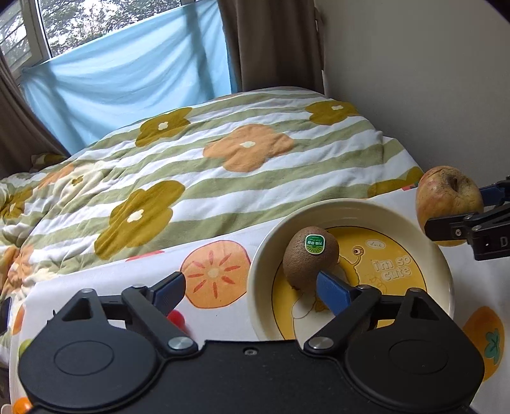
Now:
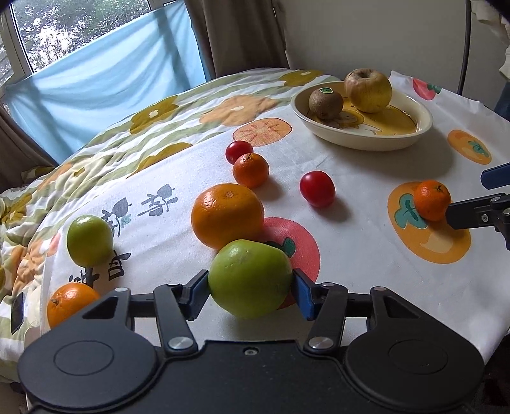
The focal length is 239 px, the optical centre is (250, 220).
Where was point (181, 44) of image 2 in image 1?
[209, 45]
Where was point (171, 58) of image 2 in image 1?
[196, 59]
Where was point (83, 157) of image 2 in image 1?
[85, 161]
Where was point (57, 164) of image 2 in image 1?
[66, 156]
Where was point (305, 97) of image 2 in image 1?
[285, 234]
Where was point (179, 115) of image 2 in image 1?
[186, 135]
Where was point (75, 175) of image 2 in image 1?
[73, 183]
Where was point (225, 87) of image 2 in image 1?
[244, 108]
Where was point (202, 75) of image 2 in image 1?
[228, 84]
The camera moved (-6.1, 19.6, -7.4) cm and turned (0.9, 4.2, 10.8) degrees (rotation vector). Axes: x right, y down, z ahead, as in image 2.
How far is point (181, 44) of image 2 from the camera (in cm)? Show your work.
Match in image 1: (209, 45)
Lens distortion: too large to triangulate
Depth ≈ 115.7 cm
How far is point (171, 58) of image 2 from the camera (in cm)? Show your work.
Match in image 1: (196, 59)
Lens distortion: too large to triangulate
Depth ≈ 118.9 cm
